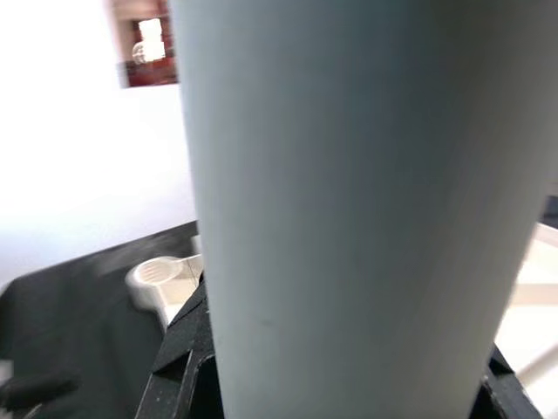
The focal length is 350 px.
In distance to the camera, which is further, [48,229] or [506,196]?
[48,229]

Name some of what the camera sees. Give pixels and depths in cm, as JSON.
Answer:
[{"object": "leg", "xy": [349, 219], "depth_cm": 4.7}]

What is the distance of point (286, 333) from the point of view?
0.056m

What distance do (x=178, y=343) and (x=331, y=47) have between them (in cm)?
6.0

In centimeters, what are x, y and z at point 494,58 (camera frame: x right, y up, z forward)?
(2.6, 1.7, 4.2)

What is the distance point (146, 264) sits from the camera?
41.1cm

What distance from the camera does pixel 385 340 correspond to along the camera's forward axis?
5.4cm

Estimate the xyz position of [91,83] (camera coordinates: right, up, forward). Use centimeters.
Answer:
(-43.9, 28.4, 82.2)

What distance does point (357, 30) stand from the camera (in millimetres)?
40

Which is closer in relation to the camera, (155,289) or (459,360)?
(459,360)

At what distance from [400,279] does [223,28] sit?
1.61 inches

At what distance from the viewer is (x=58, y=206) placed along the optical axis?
833 millimetres

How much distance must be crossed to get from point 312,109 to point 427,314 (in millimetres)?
34

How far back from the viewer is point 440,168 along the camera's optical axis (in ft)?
0.146

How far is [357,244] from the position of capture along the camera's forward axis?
0.158 feet

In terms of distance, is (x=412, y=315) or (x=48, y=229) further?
(x=48, y=229)

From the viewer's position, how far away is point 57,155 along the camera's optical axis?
0.812 meters
